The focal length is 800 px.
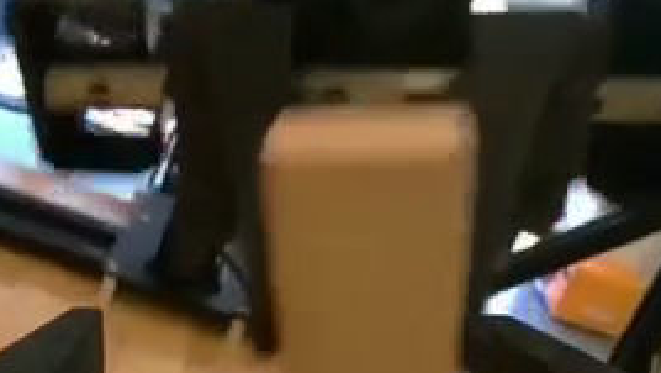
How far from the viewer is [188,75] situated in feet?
0.608

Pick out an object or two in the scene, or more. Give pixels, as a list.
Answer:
- block [368, 263]

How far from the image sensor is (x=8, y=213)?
637 millimetres

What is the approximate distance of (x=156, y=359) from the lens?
55.6 cm

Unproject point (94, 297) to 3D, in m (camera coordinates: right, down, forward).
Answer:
(-0.183, 0.086, 0.597)

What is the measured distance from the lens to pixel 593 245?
0.626 m

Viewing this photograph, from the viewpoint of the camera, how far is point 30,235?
0.622m

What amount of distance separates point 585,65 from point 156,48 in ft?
0.323

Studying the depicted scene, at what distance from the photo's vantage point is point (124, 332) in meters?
0.569

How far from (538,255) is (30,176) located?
445 mm

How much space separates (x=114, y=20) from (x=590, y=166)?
5.24 inches

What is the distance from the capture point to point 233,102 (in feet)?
0.607

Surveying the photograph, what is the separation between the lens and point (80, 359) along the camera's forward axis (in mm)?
88

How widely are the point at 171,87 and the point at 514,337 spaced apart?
0.385 feet

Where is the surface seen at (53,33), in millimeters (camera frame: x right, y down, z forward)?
(-71, -39, 197)

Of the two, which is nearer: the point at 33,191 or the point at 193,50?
the point at 193,50
